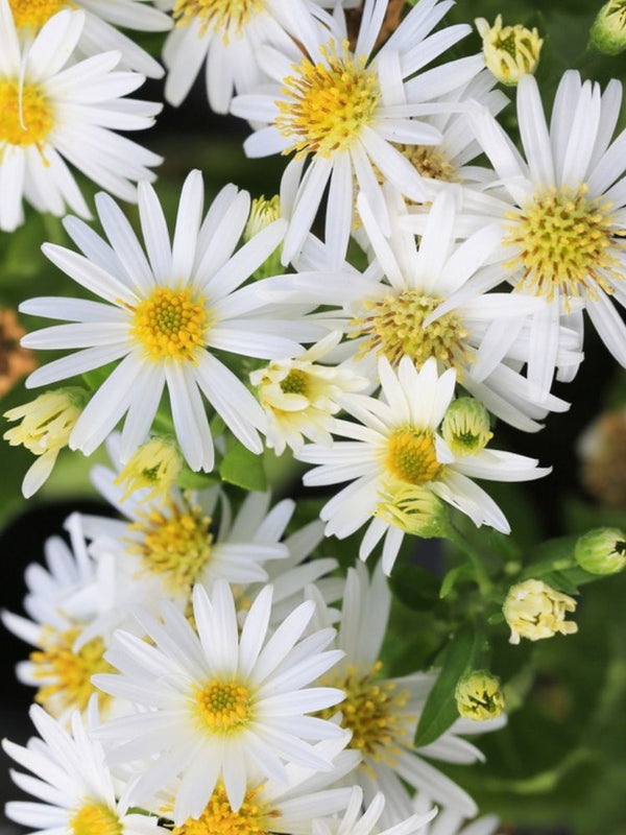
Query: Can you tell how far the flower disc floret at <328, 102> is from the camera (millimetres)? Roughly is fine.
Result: 159
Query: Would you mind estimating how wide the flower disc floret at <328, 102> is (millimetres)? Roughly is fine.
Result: 9
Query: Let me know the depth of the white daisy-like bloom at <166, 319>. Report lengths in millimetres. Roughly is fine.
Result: 159
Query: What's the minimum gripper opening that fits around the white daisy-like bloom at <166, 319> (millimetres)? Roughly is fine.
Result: 29
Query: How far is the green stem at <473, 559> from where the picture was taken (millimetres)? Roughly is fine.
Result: 163
